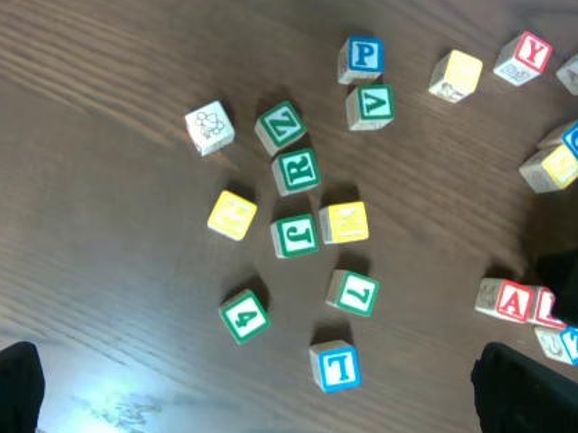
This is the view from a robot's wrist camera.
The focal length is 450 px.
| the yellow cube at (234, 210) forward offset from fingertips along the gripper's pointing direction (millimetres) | 244 |
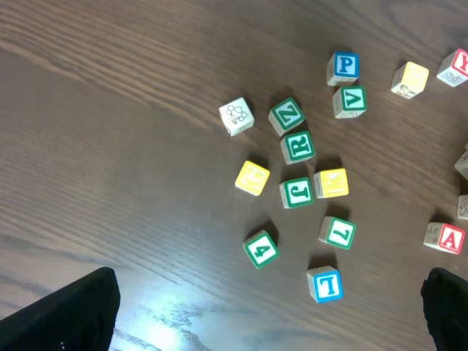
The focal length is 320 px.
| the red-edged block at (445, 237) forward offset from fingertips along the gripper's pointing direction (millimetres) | 229 |
